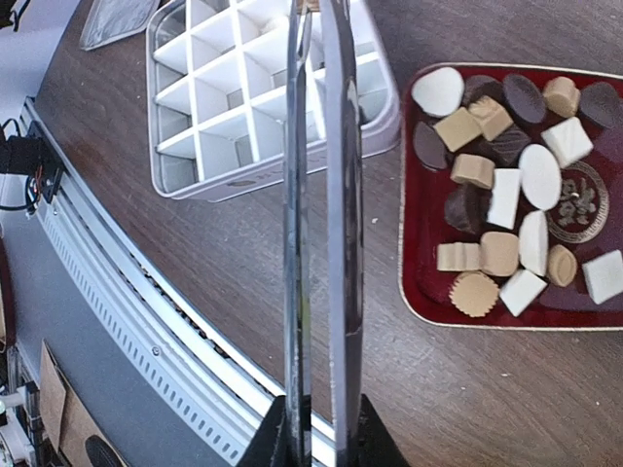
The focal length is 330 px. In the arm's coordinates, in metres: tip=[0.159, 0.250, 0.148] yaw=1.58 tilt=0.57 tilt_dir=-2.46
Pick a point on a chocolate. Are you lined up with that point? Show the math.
Chocolate: pixel (524, 97)
Where the gripper would land: (394, 311)
Error right in the image ≈ 0.094 m
Error up in the image ≈ 0.137 m
Image right, in the arm's axes = (cos(yaw), sin(yaw)) = (cos(1.58), sin(1.58)) = (-0.009, 1.000)
Image up, in the arm's axes = (-sin(yaw), cos(yaw)) = (-1.000, -0.009)
Move = error right × image right + error up × image up = 0.094 × (-0.009, 1.000) + 0.137 × (-1.000, -0.009) = (-0.138, 0.093) m
Goal = tip + move = (0.159, 0.250) + (-0.138, 0.093) = (0.021, 0.343) m
Distance to move = √((-0.138)² + 0.093²) = 0.166 m
Lined up (within 0.02 m)? 0.166 ≥ 0.02, so no
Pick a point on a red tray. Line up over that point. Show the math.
Red tray: pixel (568, 308)
Where the gripper would land: (394, 311)
Error right in the image ≈ 0.124 m
Error up in the image ≈ 0.001 m
Image right, in the arm's axes = (cos(yaw), sin(yaw)) = (cos(1.58), sin(1.58)) = (-0.009, 1.000)
Image up, in the arm's axes = (-sin(yaw), cos(yaw)) = (-1.000, -0.009)
Move = error right × image right + error up × image up = 0.124 × (-0.009, 1.000) + 0.001 × (-1.000, -0.009) = (-0.002, 0.124) m
Goal = tip + move = (0.159, 0.250) + (-0.002, 0.124) = (0.157, 0.374) m
Distance to move = √((-0.002)² + 0.124²) = 0.124 m
Lined up to begin with (within 0.02 m)? 0.124 ≥ 0.02, so no
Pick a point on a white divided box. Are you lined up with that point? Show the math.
White divided box: pixel (215, 150)
Where the gripper would land: (394, 311)
Error right in the image ≈ -0.119 m
Error up in the image ≈ 0.117 m
Image right, in the arm's axes = (cos(yaw), sin(yaw)) = (cos(1.58), sin(1.58)) = (-0.009, 1.000)
Image up, in the arm's axes = (-sin(yaw), cos(yaw)) = (-1.000, -0.009)
Move = error right × image right + error up × image up = -0.119 × (-0.009, 1.000) + 0.117 × (-1.000, -0.009) = (-0.116, -0.120) m
Goal = tip + move = (0.159, 0.250) + (-0.116, -0.120) = (0.043, 0.130) m
Distance to move = √((-0.116)² + (-0.120)²) = 0.167 m
Lined up (within 0.02 m)? 0.167 ≥ 0.02, so no
